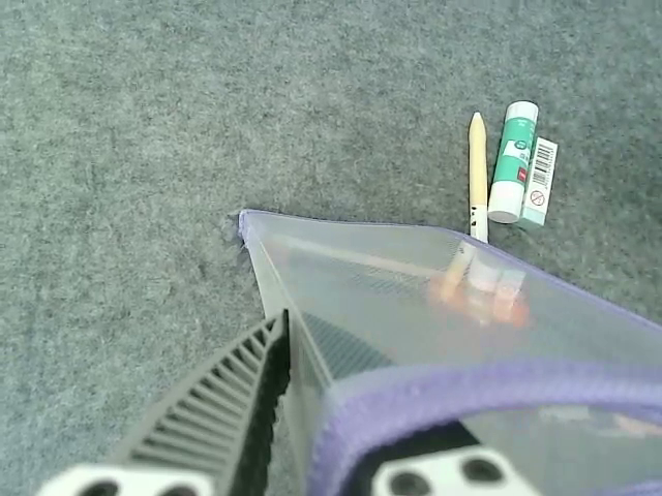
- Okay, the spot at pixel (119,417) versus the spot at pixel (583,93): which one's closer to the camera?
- The spot at pixel (119,417) is closer to the camera.
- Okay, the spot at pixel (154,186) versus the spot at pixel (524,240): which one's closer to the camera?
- The spot at pixel (154,186) is closer to the camera.
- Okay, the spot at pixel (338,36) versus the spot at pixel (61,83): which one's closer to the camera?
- The spot at pixel (61,83) is closer to the camera.
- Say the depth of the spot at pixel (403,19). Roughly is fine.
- Approximately 13 inches.
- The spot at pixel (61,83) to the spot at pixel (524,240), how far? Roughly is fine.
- They're about 12 inches apart.
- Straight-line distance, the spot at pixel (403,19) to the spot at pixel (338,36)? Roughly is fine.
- Somewhere around 2 inches.
